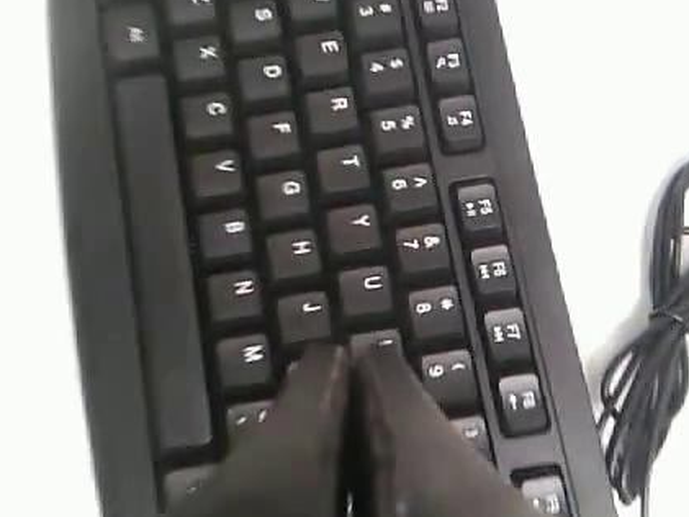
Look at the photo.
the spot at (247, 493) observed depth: 0.075 meters
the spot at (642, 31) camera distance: 0.276 meters
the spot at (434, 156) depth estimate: 0.248 meters
